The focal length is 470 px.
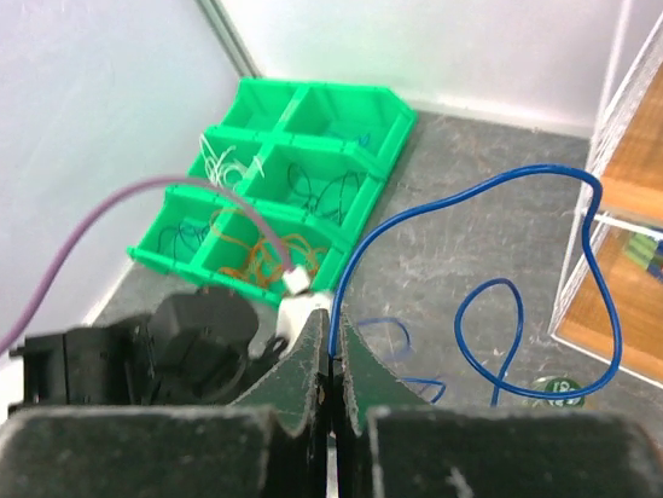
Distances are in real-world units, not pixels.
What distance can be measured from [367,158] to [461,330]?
0.880ft

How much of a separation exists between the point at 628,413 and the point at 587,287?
0.140m

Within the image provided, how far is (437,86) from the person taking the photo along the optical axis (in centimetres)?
75.4

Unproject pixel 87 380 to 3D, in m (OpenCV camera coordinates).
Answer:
(-0.167, 0.090, 0.320)

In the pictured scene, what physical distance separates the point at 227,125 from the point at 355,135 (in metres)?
0.240

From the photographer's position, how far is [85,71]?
28.26 inches

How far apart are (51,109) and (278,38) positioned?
39.3 cm

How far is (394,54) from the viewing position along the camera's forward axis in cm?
74.6

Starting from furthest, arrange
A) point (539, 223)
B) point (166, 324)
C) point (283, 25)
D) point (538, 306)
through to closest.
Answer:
point (283, 25)
point (539, 223)
point (538, 306)
point (166, 324)

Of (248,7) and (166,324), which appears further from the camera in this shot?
(248,7)

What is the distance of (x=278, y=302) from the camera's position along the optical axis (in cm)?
57.6

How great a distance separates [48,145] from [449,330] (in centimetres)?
63.1

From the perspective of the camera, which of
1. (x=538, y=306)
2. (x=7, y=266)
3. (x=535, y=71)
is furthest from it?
(x=7, y=266)

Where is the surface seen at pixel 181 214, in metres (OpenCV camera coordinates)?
(-0.253, -0.058, 0.802)

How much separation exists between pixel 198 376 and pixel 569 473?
1.107ft

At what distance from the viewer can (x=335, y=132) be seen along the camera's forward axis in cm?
80.2

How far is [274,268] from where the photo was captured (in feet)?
2.256

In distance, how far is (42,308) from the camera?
76.6 centimetres

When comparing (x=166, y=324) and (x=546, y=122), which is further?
(x=546, y=122)

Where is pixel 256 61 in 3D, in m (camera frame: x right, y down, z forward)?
(-0.147, -0.369, 0.942)

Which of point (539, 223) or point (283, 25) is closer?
point (539, 223)

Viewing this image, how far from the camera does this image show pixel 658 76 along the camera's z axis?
0.345 metres

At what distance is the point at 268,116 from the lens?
0.876 metres
